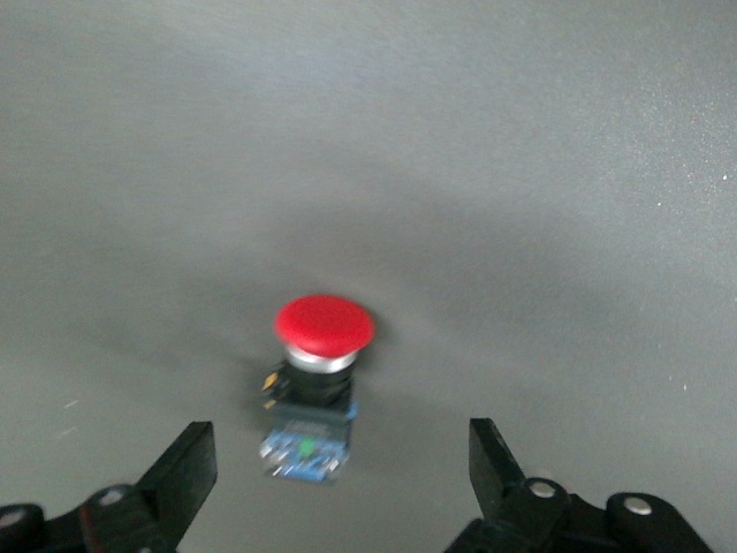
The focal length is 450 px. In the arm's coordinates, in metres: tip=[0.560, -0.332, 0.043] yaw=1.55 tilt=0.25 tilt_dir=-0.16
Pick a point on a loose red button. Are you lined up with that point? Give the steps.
Loose red button: at (319, 381)
Going straight down, the gripper lands at: (349, 408)
Gap right in the picture: about -0.011 m
Gap up in the picture: about 0.015 m
Picture right, in the arm's axes = (cos(yaw), sin(yaw)) = (cos(1.55), sin(1.55)) = (0.021, 1.000)
Picture up, in the arm's axes = (-sin(yaw), cos(yaw)) = (-1.000, 0.021)
Move = gap right * picture right + gap up * picture up = -0.011 * (0.021, 1.000) + 0.015 * (-1.000, 0.021) = (-0.015, -0.011) m
Target = tip + move = (0.560, -0.332) + (-0.015, -0.011) = (0.545, -0.343) m
Distance to move = sqrt((-0.015)^2 + (-0.011)^2) = 0.019 m
Lined up (within 0.02 m)? 0.019 < 0.02, so yes
